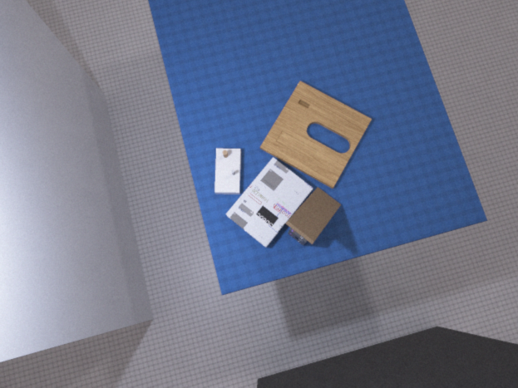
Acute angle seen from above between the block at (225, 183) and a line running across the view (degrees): 89°
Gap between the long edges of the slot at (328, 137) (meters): 0.048 metres
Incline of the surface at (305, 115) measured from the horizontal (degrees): 0°
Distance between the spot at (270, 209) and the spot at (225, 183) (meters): 0.131 metres
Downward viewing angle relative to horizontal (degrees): 79°
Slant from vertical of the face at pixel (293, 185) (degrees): 90°
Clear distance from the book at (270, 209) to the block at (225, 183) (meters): 0.009 metres
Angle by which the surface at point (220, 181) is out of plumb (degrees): 90°
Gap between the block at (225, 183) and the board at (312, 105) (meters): 0.050 metres
